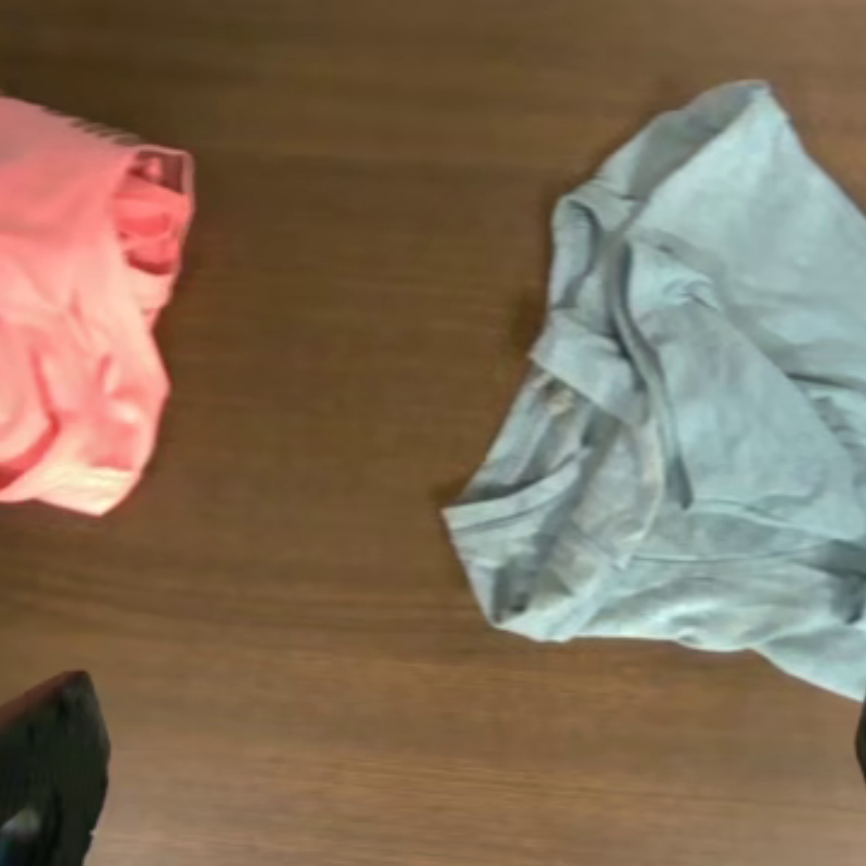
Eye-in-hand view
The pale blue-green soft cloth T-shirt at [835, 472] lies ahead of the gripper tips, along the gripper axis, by 27.0 centimeters.
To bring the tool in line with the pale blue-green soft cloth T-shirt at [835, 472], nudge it right.
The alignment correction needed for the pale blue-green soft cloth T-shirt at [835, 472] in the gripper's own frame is 17.4 centimeters right and 11.6 centimeters down.
